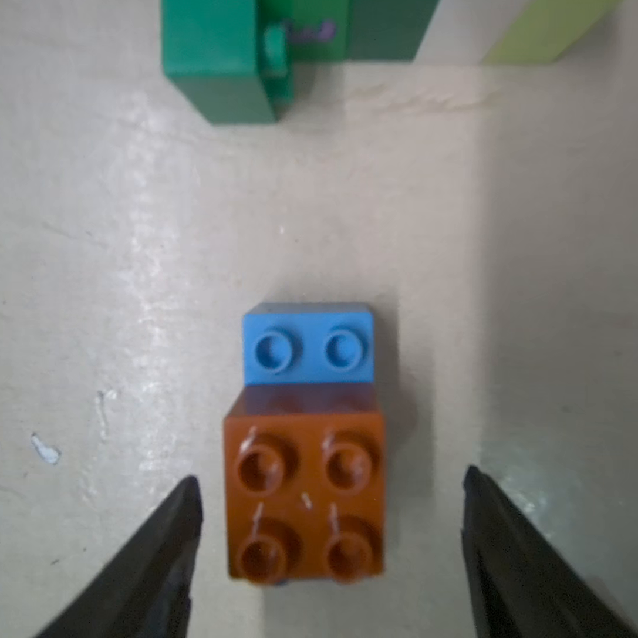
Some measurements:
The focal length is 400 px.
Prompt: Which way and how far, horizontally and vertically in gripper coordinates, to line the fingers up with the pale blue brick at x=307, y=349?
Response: 7mm to the left, 32mm up.

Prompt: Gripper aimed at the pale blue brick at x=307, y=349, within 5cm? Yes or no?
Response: Yes.

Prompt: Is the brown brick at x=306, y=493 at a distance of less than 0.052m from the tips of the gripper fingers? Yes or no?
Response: Yes.

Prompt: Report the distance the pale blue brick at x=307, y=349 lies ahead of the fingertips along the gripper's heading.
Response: 16mm.

